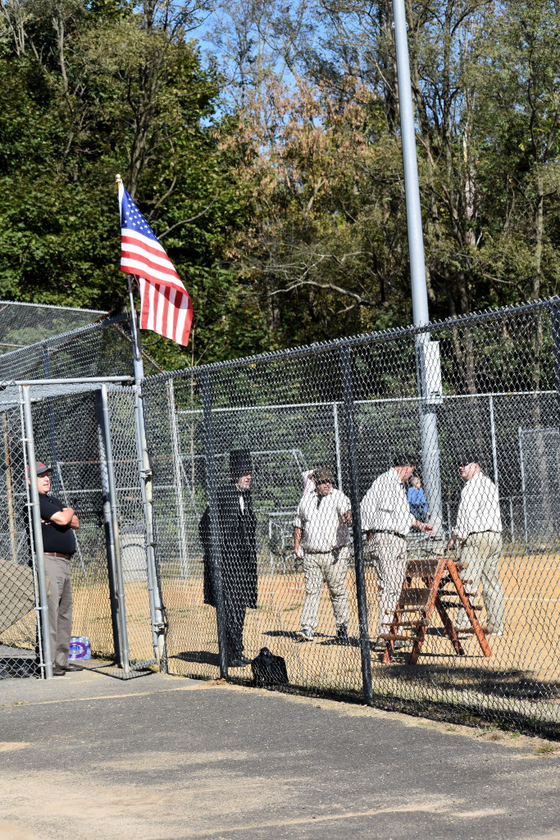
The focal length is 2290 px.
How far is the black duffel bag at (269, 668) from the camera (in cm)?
1740.6
